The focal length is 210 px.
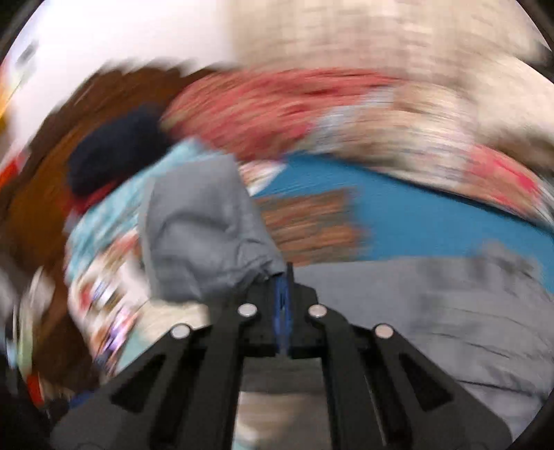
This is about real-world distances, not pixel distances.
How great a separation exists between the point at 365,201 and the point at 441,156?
216 millimetres

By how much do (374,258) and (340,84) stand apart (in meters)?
0.765

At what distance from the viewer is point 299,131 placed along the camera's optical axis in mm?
571

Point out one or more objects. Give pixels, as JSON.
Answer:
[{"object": "grey garment", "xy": [197, 235]}]

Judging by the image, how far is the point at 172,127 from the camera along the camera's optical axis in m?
0.796

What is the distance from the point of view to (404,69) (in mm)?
673

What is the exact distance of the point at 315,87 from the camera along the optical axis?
759mm

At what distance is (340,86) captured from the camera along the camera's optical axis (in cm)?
73.9

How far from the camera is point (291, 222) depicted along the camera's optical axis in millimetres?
446

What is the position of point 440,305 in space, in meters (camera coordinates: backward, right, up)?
(-0.223, 0.229, -0.119)

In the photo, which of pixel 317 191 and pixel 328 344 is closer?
pixel 328 344

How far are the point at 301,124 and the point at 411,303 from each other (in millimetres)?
522

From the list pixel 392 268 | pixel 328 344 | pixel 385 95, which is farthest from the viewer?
pixel 385 95

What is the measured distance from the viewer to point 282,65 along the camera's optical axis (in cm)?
95.9

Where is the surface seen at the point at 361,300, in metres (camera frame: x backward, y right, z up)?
(-0.261, 0.110, -0.107)

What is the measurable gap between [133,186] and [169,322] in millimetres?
508

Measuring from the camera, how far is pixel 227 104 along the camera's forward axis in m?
0.777

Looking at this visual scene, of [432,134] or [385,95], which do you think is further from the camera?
[385,95]
